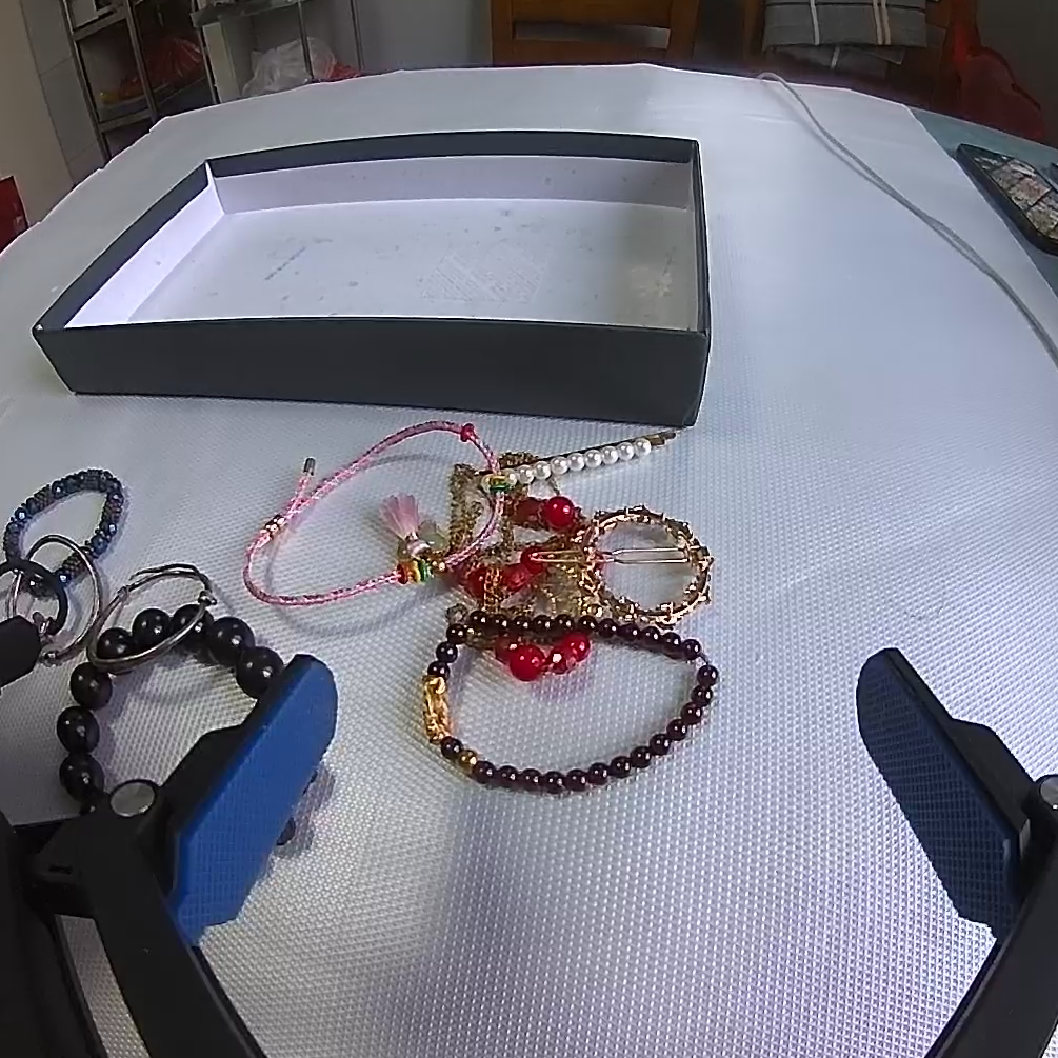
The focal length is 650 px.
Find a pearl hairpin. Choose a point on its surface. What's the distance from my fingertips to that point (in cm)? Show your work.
Where the fingertips would meet: at (595, 662), depth ≈ 12.9 cm
Pearl hairpin: at (606, 455), depth ≈ 20.8 cm
Ahead = object depth - fingertip depth = 20.8 - 12.9 = 7.9 cm
Right of the fingertips ≈ 0.4 cm
Down from the fingertips ≈ -4.6 cm
Straight-line distance = √(ahead² + right² + down²) = √(7.9² + 0.4² + (-4.6)²) = 9.2 cm
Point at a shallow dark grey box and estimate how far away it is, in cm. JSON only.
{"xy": [466, 270], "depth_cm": 28.0}
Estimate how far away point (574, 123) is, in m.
0.41
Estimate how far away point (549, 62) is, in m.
1.05
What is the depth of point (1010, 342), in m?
0.26
